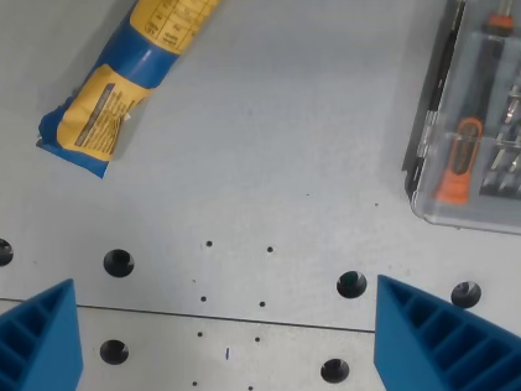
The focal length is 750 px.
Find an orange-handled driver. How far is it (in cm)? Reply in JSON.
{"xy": [460, 157], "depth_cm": 40.5}
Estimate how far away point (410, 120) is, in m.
0.414
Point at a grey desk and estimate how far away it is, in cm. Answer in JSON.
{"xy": [241, 170], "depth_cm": 42.5}
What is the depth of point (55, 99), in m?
0.404
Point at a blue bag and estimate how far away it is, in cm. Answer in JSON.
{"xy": [130, 77], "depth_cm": 36.7}
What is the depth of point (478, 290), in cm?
46.2
